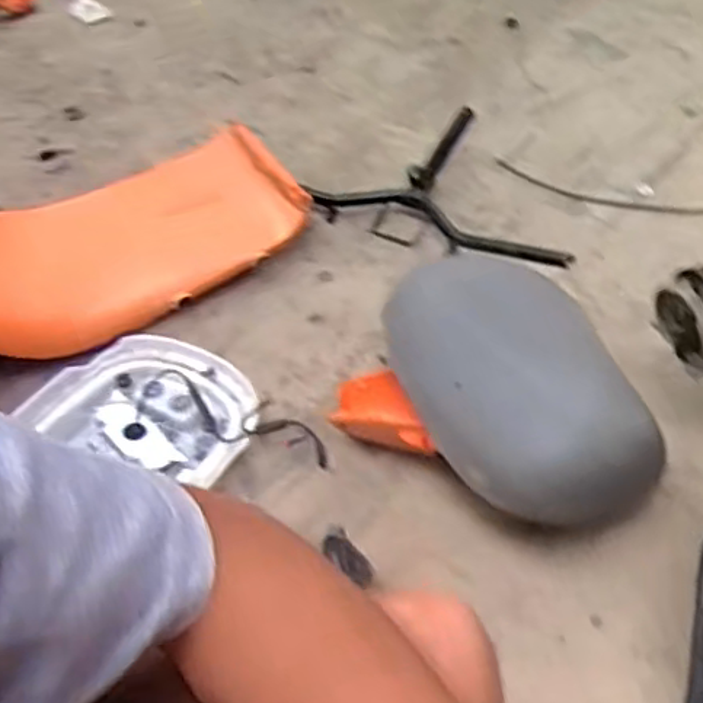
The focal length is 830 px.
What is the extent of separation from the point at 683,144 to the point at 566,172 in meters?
0.203

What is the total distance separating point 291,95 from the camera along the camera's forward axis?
4.800 feet

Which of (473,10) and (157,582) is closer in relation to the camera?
(157,582)

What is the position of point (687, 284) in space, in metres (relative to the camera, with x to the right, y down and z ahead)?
(0.371, -0.074, 0.889)

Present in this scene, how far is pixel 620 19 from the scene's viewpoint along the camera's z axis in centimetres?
156.9

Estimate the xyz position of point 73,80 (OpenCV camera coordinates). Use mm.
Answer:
(-503, -492, 1516)

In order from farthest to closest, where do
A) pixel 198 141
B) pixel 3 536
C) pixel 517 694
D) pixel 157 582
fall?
pixel 198 141 > pixel 517 694 > pixel 157 582 > pixel 3 536

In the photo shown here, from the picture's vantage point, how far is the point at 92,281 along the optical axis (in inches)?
43.08

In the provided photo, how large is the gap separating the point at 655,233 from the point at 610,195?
103mm

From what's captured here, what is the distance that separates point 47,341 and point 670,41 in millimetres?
1237

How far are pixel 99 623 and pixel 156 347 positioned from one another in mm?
771

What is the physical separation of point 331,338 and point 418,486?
0.839 feet

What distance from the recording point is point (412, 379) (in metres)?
0.882

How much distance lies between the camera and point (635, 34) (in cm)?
154.7

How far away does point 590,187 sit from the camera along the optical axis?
1303 mm

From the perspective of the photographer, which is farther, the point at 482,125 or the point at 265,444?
the point at 482,125

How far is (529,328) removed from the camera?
0.873m

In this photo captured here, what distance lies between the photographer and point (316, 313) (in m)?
1.159

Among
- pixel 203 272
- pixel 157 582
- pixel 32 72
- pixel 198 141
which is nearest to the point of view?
pixel 157 582

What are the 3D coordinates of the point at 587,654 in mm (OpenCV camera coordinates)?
(238, 305, 831)

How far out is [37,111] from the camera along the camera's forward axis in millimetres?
1449

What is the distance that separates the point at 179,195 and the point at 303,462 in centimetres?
45.2

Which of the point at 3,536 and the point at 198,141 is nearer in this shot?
the point at 3,536
